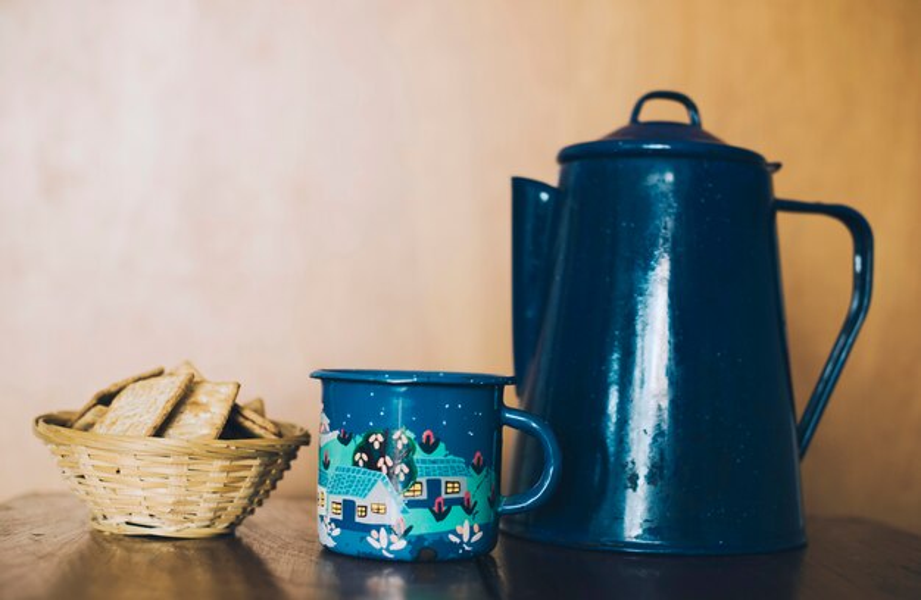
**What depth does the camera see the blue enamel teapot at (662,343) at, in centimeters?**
73.0

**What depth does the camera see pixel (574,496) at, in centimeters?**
73.2

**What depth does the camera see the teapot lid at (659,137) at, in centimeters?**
75.4

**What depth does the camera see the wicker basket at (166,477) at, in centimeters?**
70.3

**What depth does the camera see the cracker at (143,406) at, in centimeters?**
72.3

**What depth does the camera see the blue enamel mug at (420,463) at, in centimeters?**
67.2

